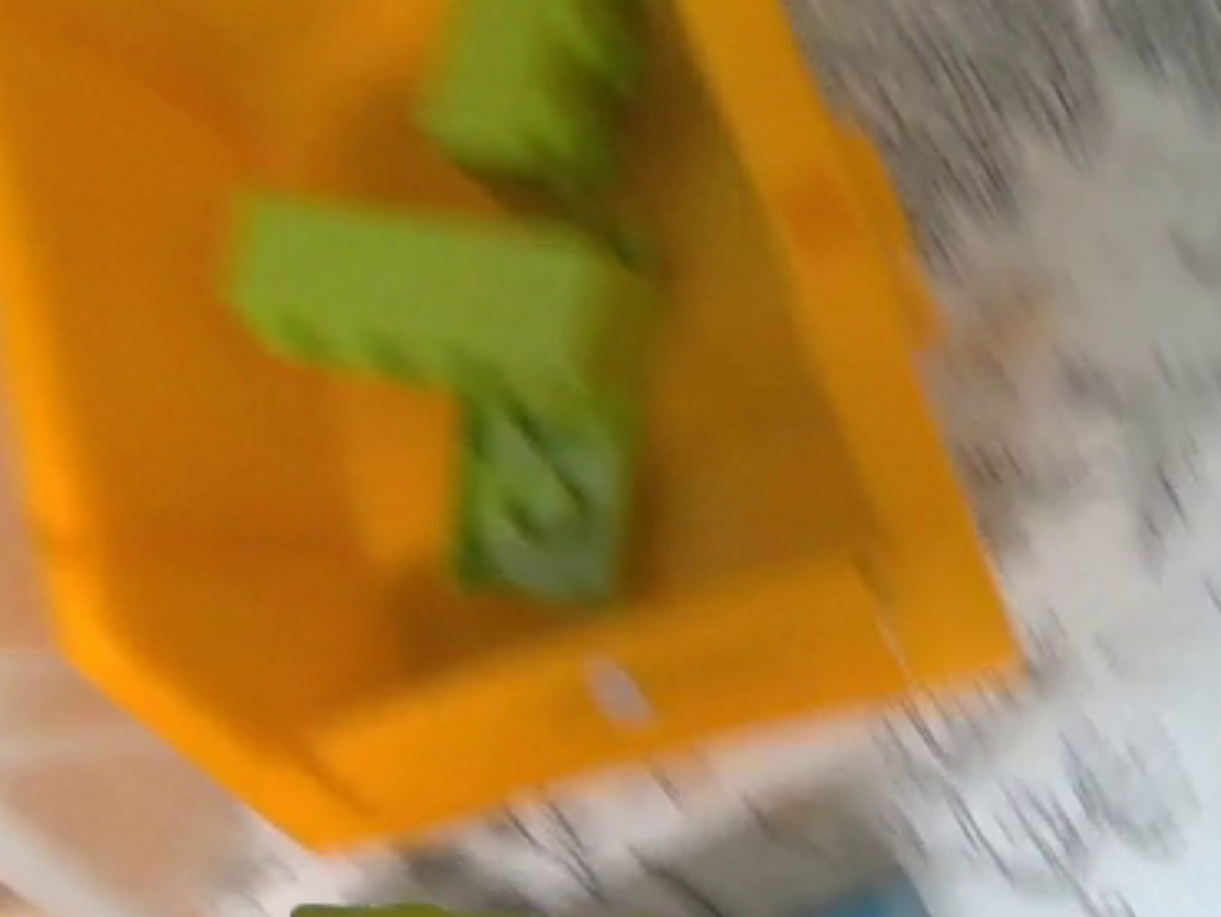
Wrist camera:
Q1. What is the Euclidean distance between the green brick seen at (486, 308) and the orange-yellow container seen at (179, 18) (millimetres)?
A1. 99 millimetres.

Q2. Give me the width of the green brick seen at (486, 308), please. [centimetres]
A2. 2.4 centimetres.

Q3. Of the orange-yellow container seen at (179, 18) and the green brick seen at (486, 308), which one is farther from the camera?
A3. The orange-yellow container.

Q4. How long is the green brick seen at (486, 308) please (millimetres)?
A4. 66 millimetres.

